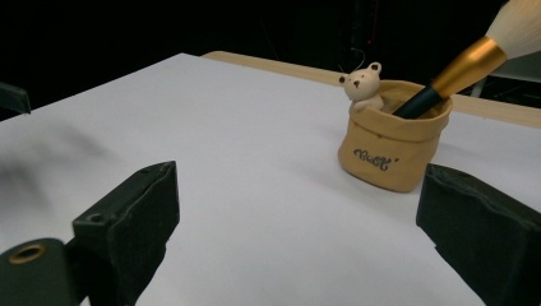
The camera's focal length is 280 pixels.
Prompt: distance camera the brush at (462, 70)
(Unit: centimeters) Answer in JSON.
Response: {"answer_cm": 20.7}

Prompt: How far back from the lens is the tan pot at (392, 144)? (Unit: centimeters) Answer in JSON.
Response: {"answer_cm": 21.9}

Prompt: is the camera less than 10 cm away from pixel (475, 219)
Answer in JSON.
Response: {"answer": true}

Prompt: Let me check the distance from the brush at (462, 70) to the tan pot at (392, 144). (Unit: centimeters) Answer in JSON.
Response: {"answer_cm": 7.4}

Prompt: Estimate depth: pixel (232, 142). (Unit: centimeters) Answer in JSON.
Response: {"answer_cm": 34.0}

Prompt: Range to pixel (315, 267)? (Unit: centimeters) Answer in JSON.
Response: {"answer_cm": 20.0}

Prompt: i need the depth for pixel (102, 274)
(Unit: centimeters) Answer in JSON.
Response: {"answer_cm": 6.0}

